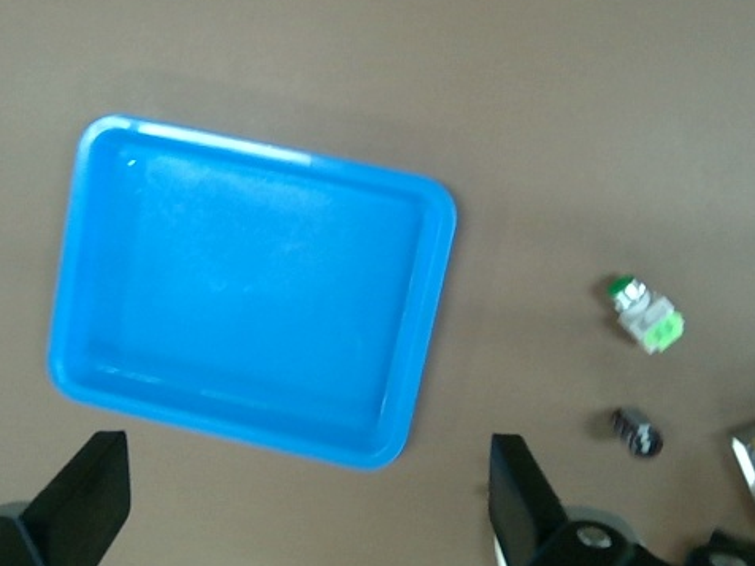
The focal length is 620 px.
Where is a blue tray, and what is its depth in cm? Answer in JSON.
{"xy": [249, 286], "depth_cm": 56.3}
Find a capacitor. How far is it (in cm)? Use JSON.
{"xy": [630, 420], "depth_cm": 52.4}
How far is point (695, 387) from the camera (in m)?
0.544
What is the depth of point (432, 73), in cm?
53.2
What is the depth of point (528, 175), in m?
0.535
